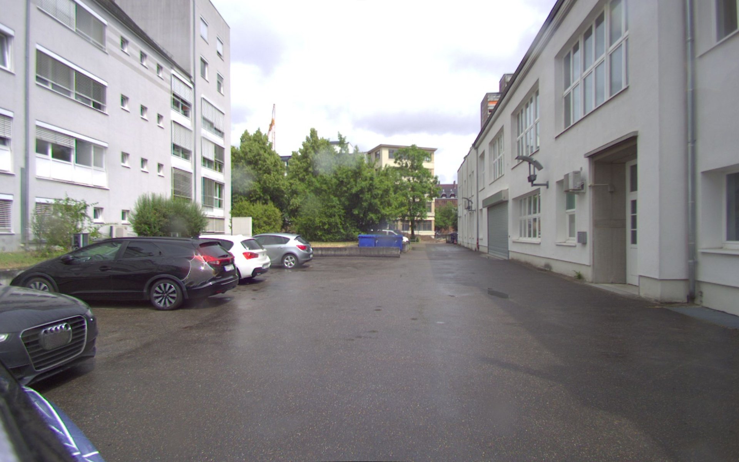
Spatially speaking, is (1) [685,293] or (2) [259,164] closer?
(1) [685,293]

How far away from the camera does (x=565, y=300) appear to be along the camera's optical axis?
27.2 ft

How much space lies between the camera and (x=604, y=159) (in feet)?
33.7

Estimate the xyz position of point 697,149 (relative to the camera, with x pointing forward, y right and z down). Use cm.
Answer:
(727, 632, -147)

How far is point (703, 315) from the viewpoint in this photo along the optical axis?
6770mm

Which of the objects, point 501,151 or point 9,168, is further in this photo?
point 501,151

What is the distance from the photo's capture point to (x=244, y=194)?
43.8 meters

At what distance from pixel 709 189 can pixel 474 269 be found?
913 cm

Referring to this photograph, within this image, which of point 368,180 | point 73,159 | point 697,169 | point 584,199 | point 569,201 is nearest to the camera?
point 697,169

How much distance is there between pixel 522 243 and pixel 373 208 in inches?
570

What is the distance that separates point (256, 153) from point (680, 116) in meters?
42.4

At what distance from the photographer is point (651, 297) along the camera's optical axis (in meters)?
7.99

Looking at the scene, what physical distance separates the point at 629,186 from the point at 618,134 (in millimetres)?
1871

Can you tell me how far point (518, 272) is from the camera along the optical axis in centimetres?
1451

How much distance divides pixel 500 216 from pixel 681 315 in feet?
52.0

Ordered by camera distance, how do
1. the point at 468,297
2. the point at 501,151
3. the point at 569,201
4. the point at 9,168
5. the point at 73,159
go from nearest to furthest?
the point at 468,297 → the point at 569,201 → the point at 9,168 → the point at 73,159 → the point at 501,151

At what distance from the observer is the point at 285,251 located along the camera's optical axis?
1608 cm

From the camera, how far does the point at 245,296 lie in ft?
35.8

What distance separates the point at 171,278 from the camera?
301 inches

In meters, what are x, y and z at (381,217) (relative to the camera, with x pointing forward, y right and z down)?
(32.90, 1.54, -1.00)

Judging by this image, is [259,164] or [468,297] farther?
[259,164]

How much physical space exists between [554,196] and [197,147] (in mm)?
25580

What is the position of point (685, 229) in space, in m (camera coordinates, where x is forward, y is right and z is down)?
(7.49, 6.27, 0.00)
